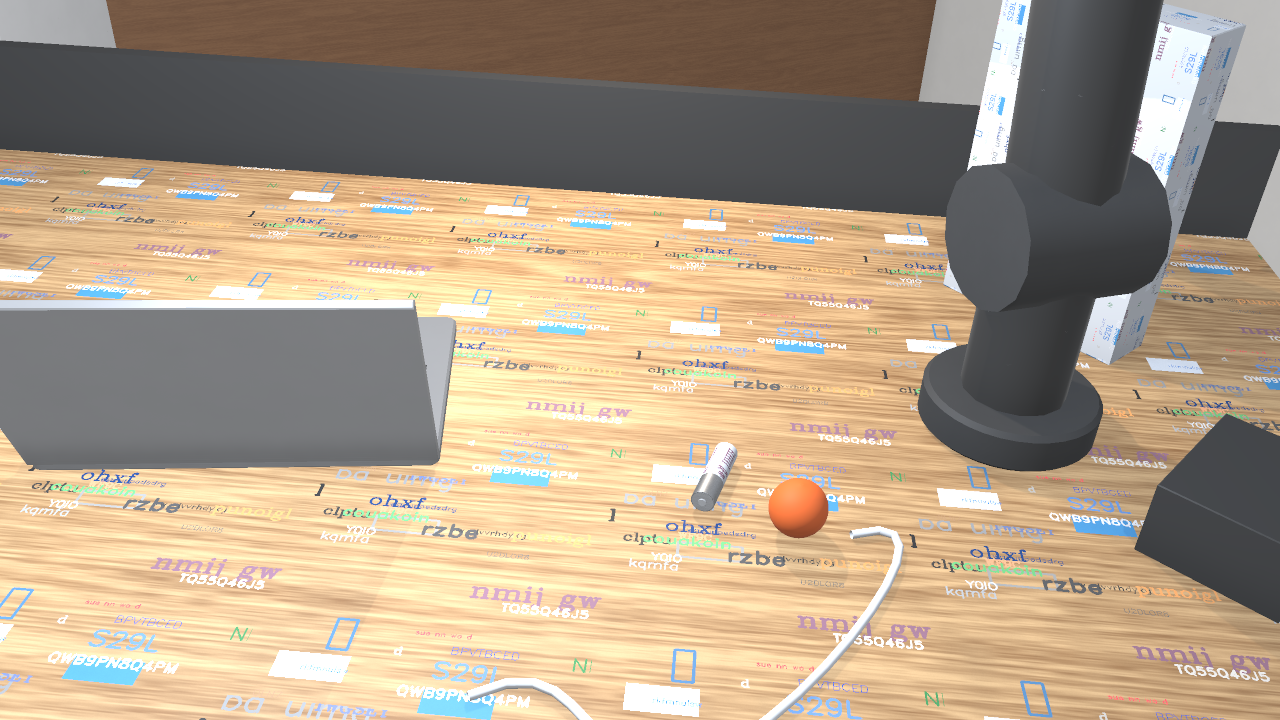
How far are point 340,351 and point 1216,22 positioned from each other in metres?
0.719

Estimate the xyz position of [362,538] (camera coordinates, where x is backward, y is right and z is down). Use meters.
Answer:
(-0.802, -0.196, 0.126)

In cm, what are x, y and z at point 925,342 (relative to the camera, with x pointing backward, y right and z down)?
(-105.2, 26.4, -1.6)

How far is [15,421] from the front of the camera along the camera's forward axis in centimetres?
79.7

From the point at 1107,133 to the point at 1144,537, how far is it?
0.941 feet

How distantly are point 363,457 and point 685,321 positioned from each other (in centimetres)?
34.5

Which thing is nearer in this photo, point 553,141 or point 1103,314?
point 1103,314

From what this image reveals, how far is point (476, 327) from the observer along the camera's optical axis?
1045 millimetres

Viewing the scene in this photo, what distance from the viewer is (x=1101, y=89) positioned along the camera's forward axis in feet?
2.508

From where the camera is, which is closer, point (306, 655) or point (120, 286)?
point (306, 655)

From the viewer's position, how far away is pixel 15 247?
1139mm

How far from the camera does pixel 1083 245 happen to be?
0.802 metres

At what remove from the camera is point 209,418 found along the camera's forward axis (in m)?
0.806

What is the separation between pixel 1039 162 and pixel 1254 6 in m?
2.696

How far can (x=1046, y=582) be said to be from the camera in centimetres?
79.1

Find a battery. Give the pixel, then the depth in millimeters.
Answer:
[714, 477], 846 millimeters

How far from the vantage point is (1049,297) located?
82.7 centimetres

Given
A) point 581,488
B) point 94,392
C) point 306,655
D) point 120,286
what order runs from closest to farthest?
1. point 306,655
2. point 94,392
3. point 581,488
4. point 120,286
